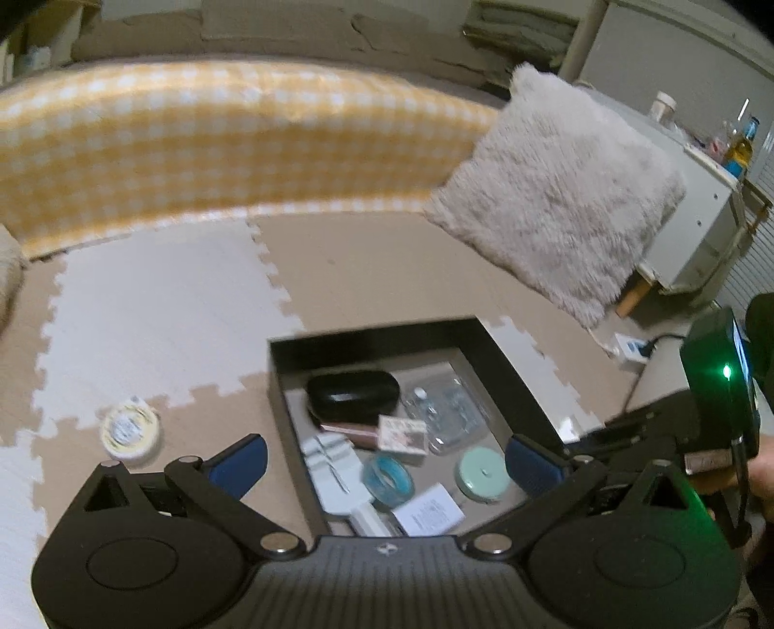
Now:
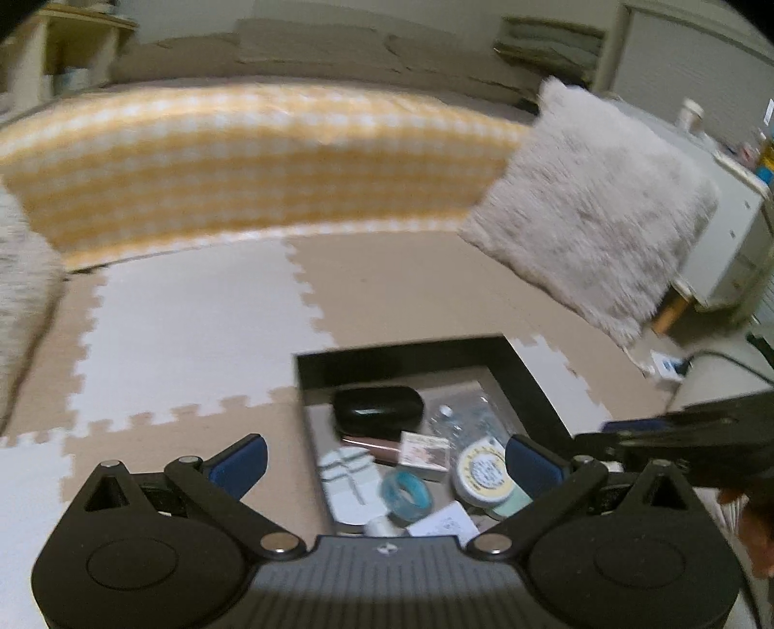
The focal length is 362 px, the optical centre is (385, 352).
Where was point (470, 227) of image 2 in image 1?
[435, 207]
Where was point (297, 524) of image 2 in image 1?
[282, 515]
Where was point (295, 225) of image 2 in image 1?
[259, 205]
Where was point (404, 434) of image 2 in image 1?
[381, 418]
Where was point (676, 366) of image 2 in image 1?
[640, 347]
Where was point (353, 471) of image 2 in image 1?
[334, 458]
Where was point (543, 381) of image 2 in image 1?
[512, 362]
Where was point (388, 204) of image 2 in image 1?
[353, 184]
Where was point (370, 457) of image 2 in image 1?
[350, 444]
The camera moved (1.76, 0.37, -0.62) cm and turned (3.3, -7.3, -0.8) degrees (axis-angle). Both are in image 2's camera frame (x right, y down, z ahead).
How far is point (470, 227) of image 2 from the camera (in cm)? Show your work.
In image 1: (435, 207)
Lens distortion: too large to triangulate
Depth by eye: about 62.1 cm
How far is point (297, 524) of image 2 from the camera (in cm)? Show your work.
In image 1: (282, 515)
Lens distortion: too large to triangulate
Depth by eye: about 24.7 cm
